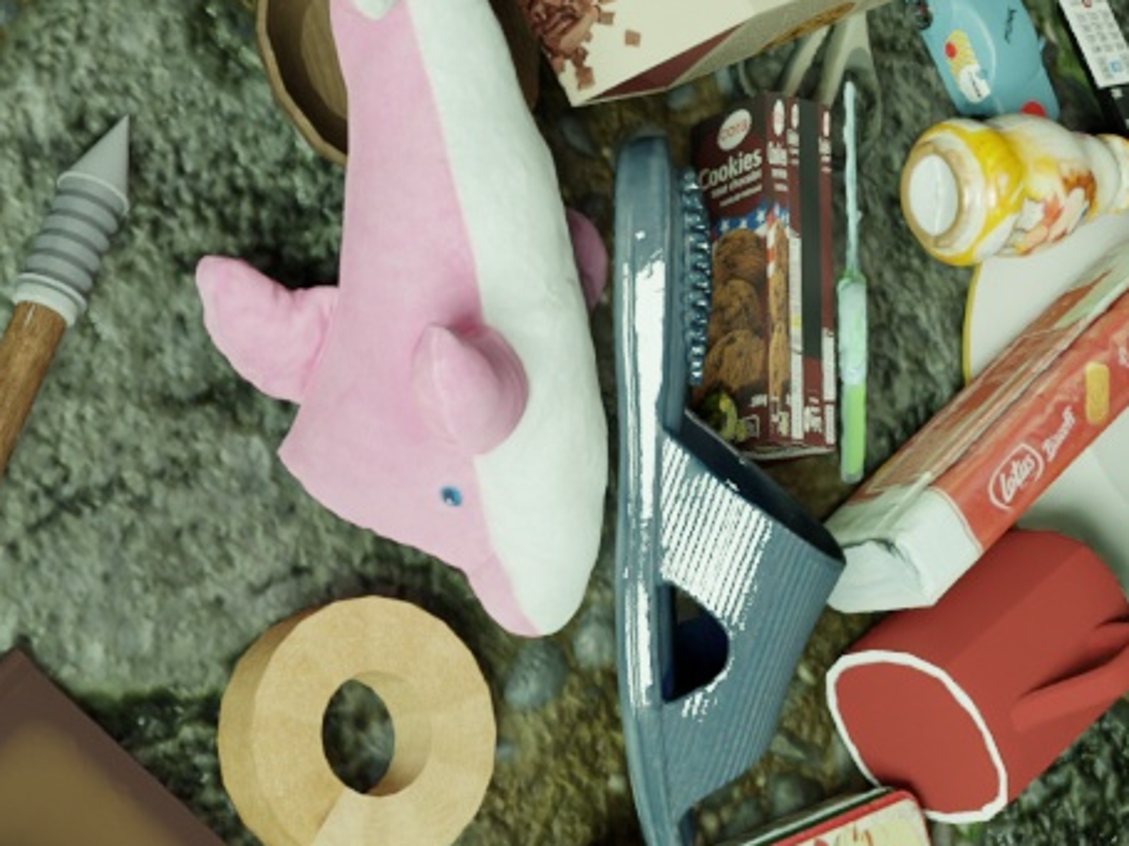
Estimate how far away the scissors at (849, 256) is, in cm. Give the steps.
Edge pixels: (854, 81), (852, 483)
Real span across the view ≈ 15.8 cm
Span in the image = √((854 - 852)² + (483 - 81)²) = 402 px
Focal length ≈ 2280 px
Depth = focal length × real span / span in the image = 2280 × 15.8 / 402 = 89.6 cm
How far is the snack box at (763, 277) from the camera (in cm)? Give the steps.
Edge pixels: (763, 93), (763, 461)
Real span across the view ≈ 14.6 cm
Span in the image = 461 - 93 = 368 px
Depth = focal length × real span / span in the image = 2280 × 14.6 / 368 = 90.5 cm
